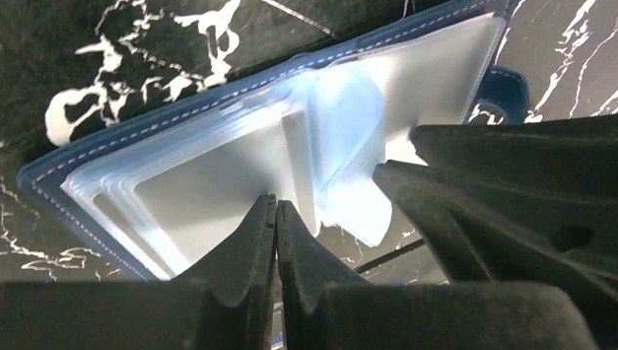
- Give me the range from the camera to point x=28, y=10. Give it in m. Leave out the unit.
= 0.080
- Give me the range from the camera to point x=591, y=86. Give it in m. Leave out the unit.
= 0.233
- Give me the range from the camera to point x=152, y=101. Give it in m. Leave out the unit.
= 0.112
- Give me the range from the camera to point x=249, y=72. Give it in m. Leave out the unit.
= 0.120
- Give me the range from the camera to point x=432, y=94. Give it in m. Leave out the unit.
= 0.158
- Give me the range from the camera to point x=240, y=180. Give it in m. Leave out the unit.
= 0.140
